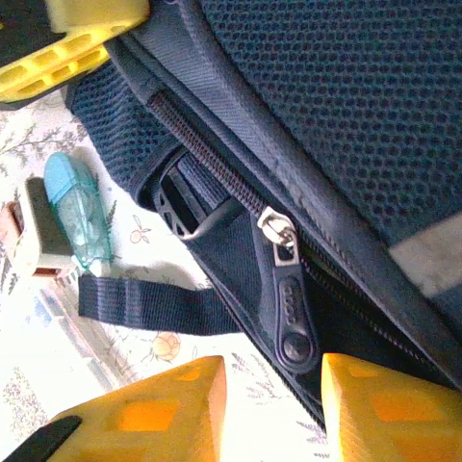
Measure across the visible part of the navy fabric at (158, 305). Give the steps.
Actual span ≈ 2.3 cm
Endpoints: (155, 329), (161, 282)
Span in the image = sqrt((161 - 155)^2 + (329 - 282)^2) = 47 px
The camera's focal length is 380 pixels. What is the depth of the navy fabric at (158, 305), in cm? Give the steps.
Depth = focal length * actual span / span in the image = 380 * 2.3 / 47 = 18.6 cm
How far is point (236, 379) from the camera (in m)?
0.176
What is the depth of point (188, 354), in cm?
19.1
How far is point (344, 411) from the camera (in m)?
0.070
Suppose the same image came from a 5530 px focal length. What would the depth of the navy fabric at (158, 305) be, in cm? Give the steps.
Depth = focal length * actual span / span in the image = 5530 * 2.3 / 47 = 270.6 cm
